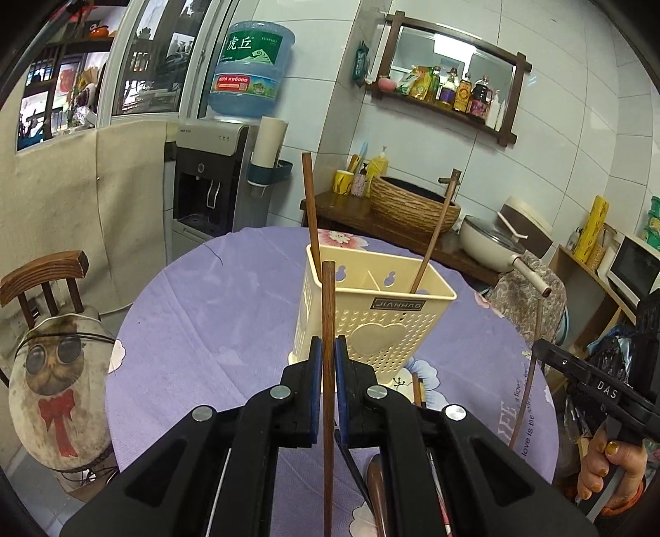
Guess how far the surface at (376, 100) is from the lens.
104.3 centimetres
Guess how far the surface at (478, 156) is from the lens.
98.9 centimetres
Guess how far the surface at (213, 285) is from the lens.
38.5 centimetres
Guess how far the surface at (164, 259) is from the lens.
95.7 centimetres
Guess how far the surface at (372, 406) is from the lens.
7.2 centimetres
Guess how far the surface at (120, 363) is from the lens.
21.6 centimetres
